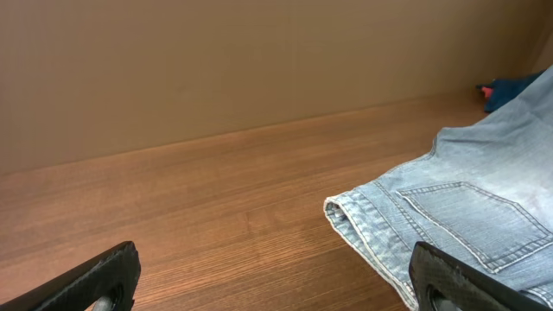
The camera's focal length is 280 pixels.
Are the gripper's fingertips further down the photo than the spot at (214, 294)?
No.

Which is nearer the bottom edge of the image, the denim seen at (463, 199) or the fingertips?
The fingertips are nearer the bottom of the image than the denim seen at (463, 199).

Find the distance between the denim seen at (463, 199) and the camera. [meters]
The camera is 0.37 m from the denim seen at (463, 199).

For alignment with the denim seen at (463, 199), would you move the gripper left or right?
Going by the photo, right.

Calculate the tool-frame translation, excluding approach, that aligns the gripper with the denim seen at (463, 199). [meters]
The alignment correction needed for the denim seen at (463, 199) in the gripper's frame is 0.25 m to the right and 0.14 m down.

